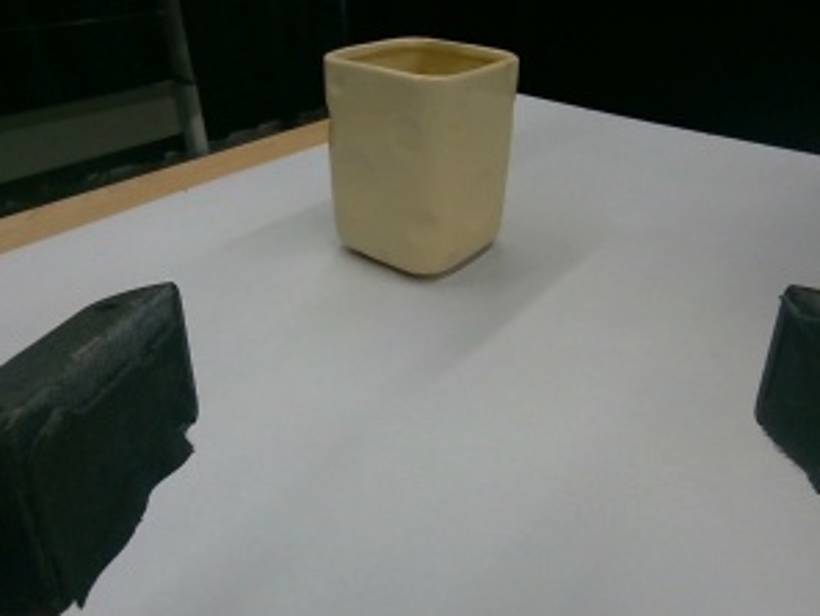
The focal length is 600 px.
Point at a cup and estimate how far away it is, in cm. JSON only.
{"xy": [418, 89], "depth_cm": 27.7}
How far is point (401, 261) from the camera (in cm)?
33.5
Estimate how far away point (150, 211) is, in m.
0.403
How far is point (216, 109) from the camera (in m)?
1.765
